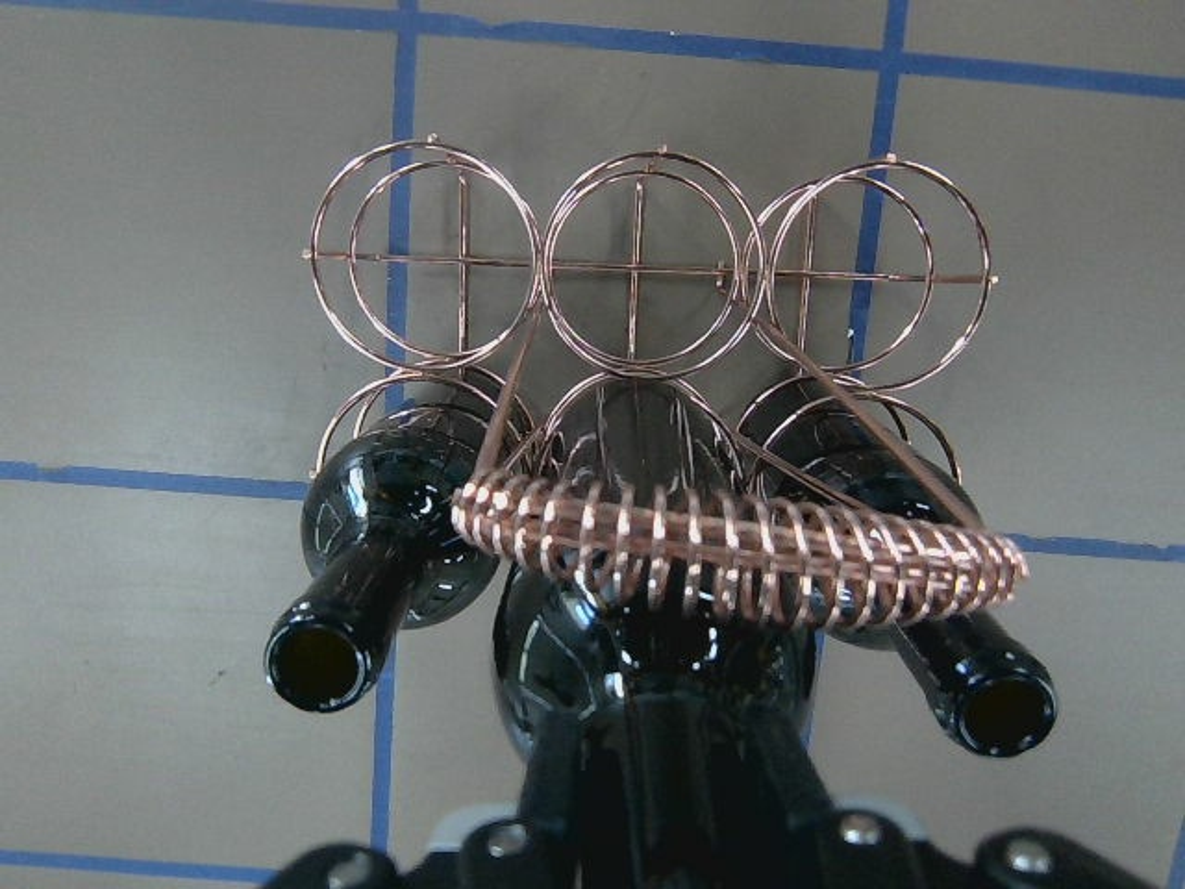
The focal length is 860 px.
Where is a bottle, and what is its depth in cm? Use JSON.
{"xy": [389, 563], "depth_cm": 23.9}
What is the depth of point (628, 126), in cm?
42.3
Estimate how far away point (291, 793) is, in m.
0.496
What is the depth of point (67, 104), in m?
0.420
